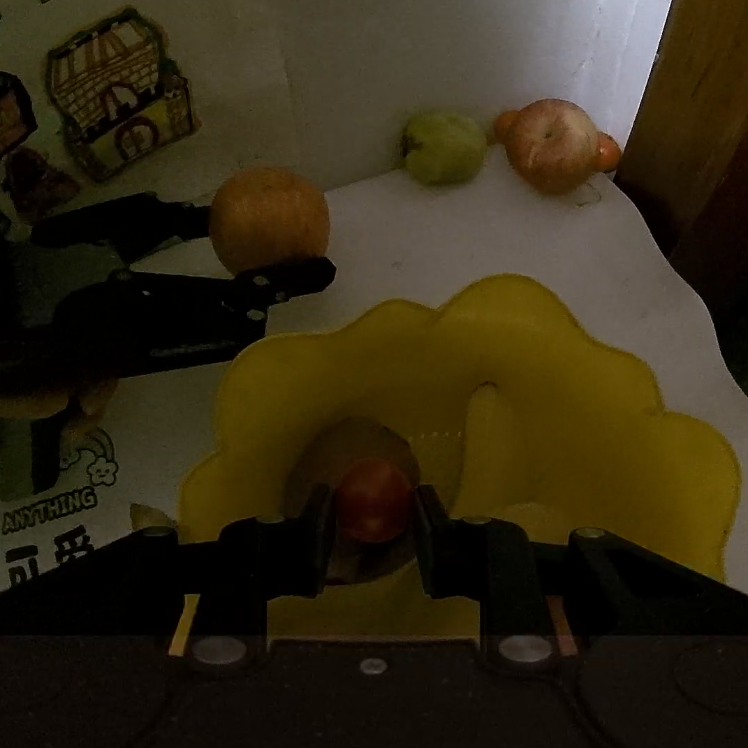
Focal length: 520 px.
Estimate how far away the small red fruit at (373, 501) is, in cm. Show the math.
Physical span: about 2.4 cm
Endpoints: (373, 459), (373, 545)
Apparent span = 545 - 459 = 86 px
Depth = focal length * physical span / apparent span = 520 * 2.4 / 86 = 14.5 cm
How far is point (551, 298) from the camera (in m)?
0.200
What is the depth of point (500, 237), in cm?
33.7
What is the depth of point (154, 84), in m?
0.244
